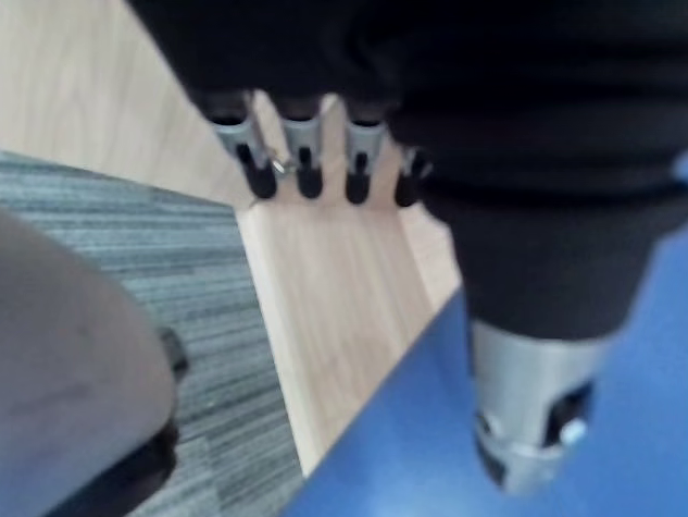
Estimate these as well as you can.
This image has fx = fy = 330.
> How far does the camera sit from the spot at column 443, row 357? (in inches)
Approximately 5.5 inches.
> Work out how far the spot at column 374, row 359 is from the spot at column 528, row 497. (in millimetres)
Straight line: 428 millimetres.
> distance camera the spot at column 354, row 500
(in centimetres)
That's 12.8 centimetres.
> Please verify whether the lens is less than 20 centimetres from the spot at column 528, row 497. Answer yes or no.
yes
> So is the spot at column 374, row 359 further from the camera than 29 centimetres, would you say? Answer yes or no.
yes
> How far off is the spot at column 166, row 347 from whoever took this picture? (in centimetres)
9.4 centimetres from the camera.
